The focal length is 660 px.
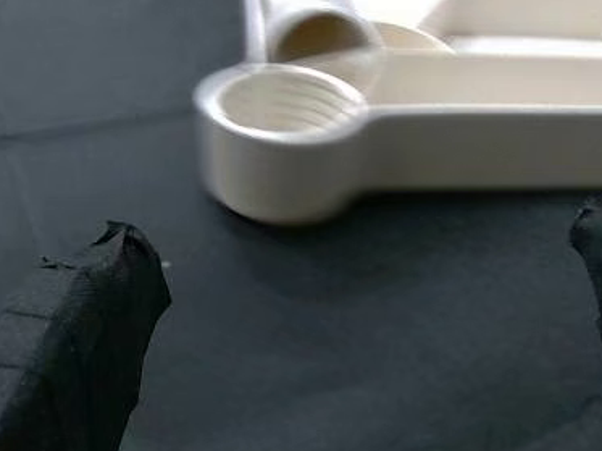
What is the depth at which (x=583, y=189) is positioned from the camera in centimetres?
24.8

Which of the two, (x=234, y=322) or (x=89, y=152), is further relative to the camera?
(x=89, y=152)

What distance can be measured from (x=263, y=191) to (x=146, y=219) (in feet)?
0.134

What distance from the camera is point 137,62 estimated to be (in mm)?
321

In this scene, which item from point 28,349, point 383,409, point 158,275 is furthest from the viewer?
point 383,409

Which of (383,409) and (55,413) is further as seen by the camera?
(383,409)

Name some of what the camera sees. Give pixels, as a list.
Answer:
- loose leg (302,29)

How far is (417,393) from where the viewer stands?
16.7cm

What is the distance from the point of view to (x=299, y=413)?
0.160 metres

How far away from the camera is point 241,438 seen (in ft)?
0.504

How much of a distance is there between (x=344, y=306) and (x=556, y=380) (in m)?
0.060

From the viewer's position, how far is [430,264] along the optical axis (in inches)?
8.20

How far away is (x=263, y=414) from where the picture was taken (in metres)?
0.159

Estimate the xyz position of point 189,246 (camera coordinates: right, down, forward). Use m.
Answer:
(-0.035, 0.007, 0.209)

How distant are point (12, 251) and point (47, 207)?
0.024 metres

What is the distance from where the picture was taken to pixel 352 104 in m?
0.219

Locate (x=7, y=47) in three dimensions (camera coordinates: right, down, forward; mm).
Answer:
(-146, -88, 326)

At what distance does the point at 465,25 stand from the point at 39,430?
35.8 centimetres
